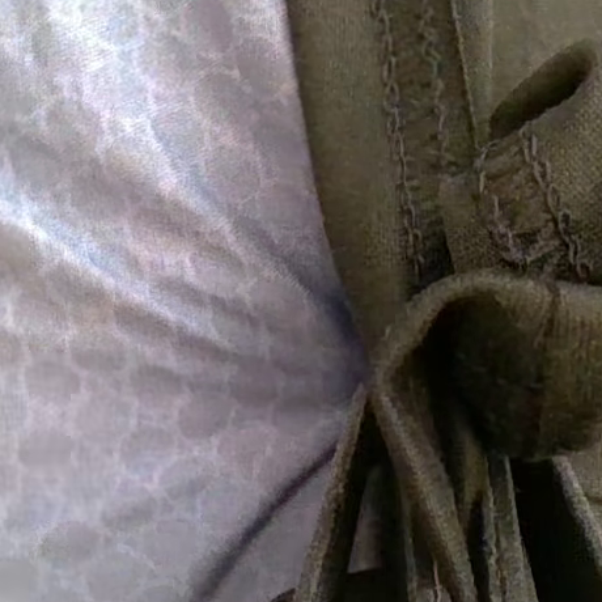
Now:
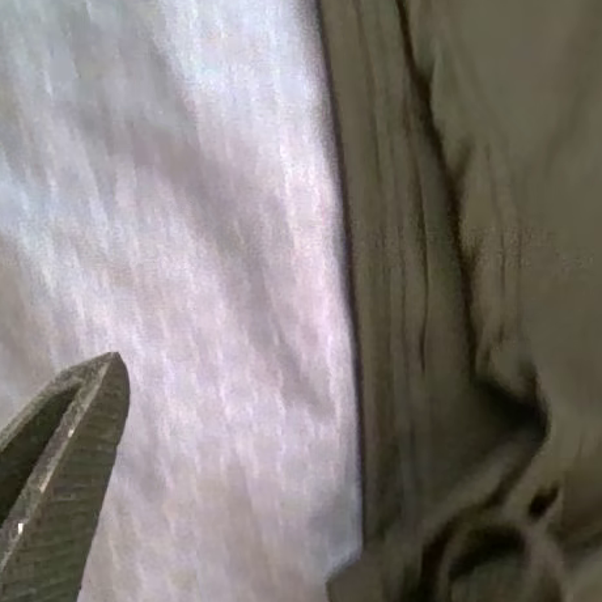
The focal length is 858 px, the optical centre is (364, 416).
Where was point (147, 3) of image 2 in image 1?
out of view
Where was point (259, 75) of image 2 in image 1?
out of view
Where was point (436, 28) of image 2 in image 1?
out of view
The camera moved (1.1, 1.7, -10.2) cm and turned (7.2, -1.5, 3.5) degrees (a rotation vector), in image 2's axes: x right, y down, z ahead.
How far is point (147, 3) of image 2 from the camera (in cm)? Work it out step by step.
In image 1: out of view, so can't triangulate
Depth by eye ≈ 20.4 cm
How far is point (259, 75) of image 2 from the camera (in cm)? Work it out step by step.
In image 1: out of view, so can't triangulate
Depth by eye ≈ 20.8 cm
